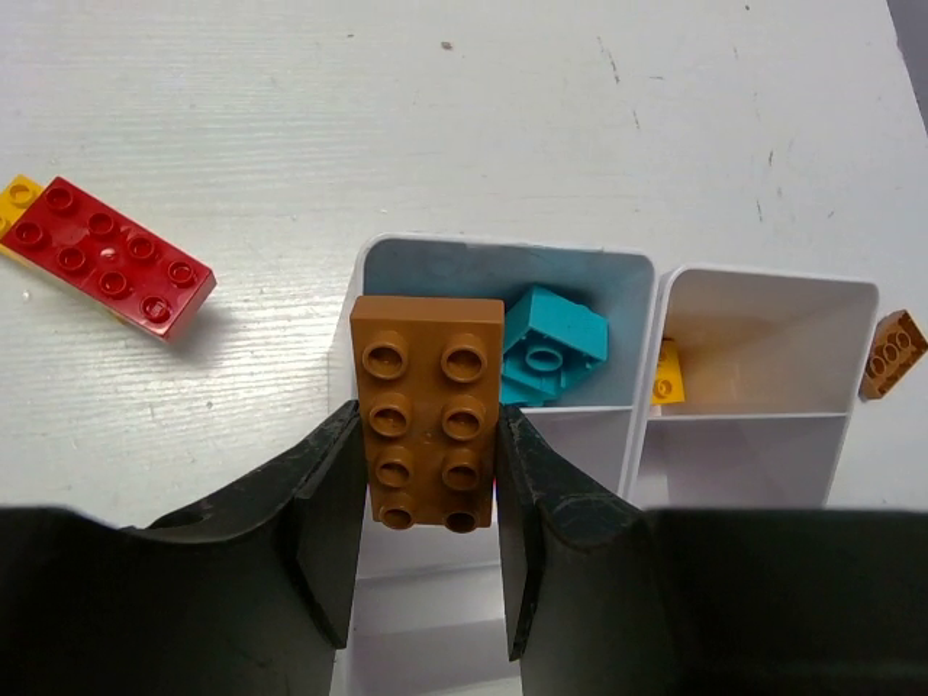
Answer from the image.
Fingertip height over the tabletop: 136 millimeters
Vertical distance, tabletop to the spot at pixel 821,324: 109 millimeters
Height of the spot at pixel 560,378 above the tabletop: 87 millimeters
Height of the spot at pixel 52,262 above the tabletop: 56 millimeters
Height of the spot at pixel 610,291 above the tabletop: 112 millimeters
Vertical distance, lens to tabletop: 281 millimeters
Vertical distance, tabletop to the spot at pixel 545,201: 0 millimeters
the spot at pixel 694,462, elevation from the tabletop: 27 millimeters
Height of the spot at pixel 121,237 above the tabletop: 57 millimeters
